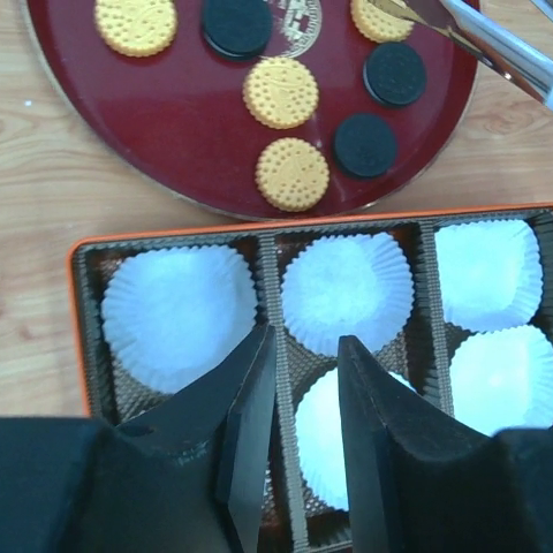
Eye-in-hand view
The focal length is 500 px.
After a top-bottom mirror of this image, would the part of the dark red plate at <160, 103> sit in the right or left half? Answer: Left
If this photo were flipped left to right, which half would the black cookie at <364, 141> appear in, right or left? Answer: Left
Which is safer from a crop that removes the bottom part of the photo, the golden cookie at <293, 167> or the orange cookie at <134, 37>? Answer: The orange cookie
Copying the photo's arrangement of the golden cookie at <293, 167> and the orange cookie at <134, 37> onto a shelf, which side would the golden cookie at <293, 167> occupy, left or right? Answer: Right
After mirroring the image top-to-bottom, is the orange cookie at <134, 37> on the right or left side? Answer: Left
